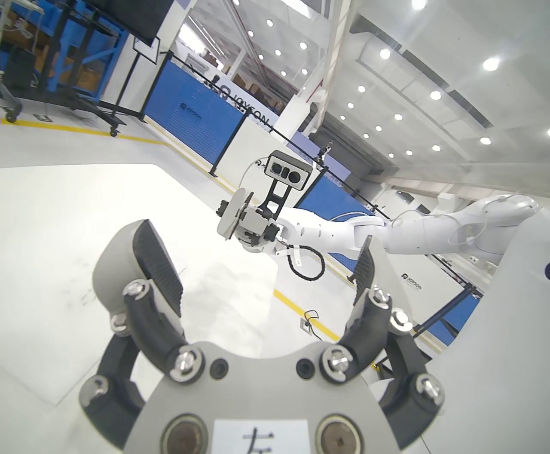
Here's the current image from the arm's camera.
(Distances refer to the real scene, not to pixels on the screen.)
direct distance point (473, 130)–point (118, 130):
6.04 meters
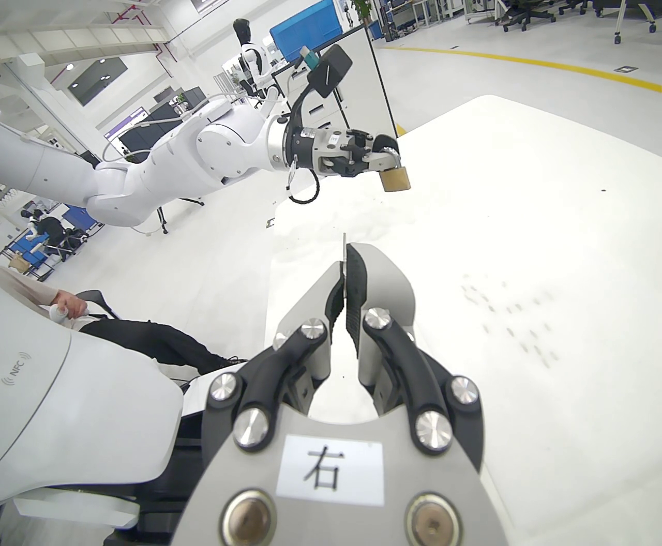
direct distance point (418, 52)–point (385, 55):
1.07 meters
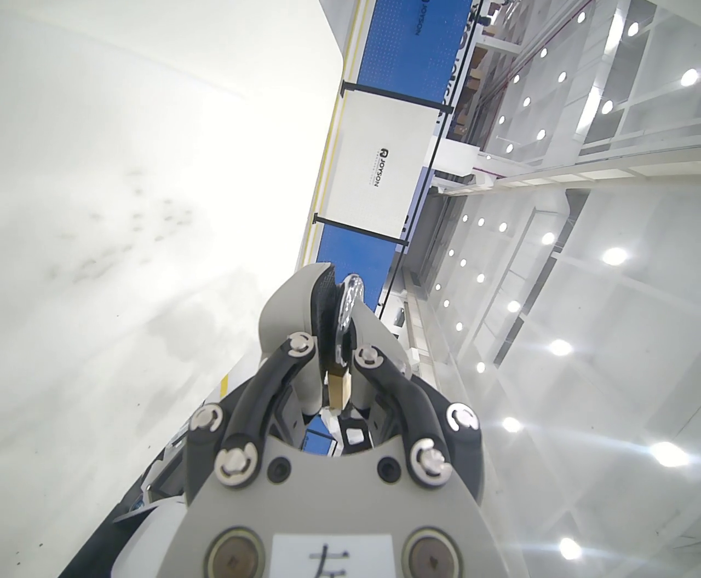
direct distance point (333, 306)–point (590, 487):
4.55 meters
